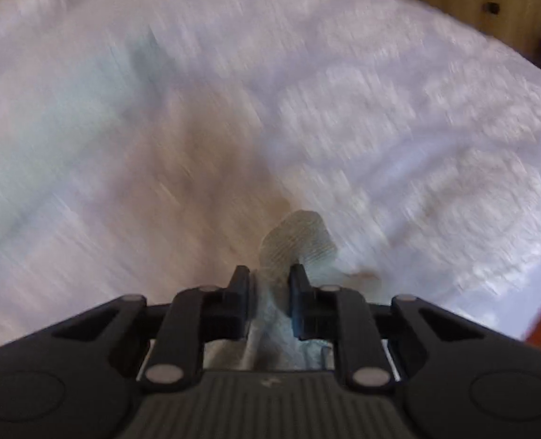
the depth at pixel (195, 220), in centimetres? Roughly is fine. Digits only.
25

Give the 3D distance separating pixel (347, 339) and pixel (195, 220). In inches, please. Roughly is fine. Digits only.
8

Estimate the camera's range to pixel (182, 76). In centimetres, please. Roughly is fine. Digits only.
35

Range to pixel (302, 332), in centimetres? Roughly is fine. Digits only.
10

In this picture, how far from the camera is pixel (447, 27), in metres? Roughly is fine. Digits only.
0.30

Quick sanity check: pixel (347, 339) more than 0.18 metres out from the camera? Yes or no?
no

